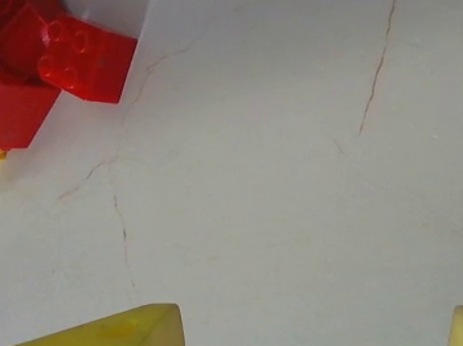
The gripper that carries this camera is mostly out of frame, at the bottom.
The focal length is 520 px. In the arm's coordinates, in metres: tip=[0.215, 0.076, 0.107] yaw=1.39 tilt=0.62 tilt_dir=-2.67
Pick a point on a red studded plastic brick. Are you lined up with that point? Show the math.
Red studded plastic brick: at (87, 58)
Where the gripper would land if lowered straight down: (425, 245)
Error right in the picture ≈ -0.139 m
Error up in the picture ≈ 0.071 m
Picture right, in the arm's axes = (cos(yaw), sin(yaw)) = (cos(1.39), sin(1.39)) = (0.180, 0.984)
Picture up, in the arm's axes = (-sin(yaw), cos(yaw)) = (-0.984, 0.180)
Move = error right × picture right + error up × picture up = -0.139 × (0.180, 0.984) + 0.071 × (-0.984, 0.180) = (-0.095, -0.124) m
Target = tip + move = (0.215, 0.076) + (-0.095, -0.124) = (0.120, -0.048) m
Distance to move = √((-0.095)² + (-0.124)²) = 0.156 m
Lined up (within 0.02 m)? 0.156 ≥ 0.02, so no
